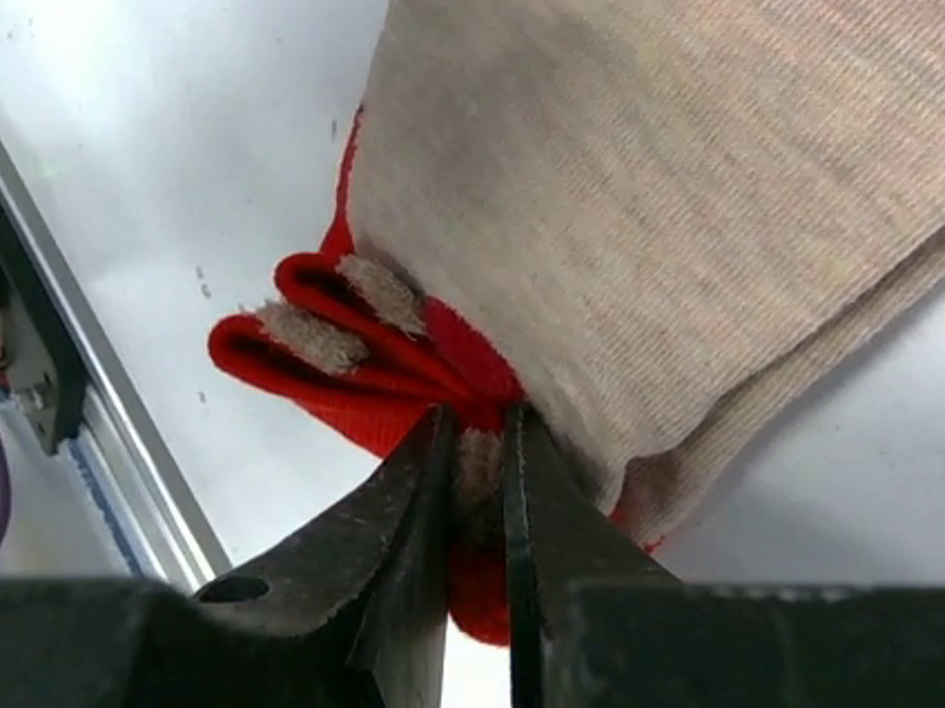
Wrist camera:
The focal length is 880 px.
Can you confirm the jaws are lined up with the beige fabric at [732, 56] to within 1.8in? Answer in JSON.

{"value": false}

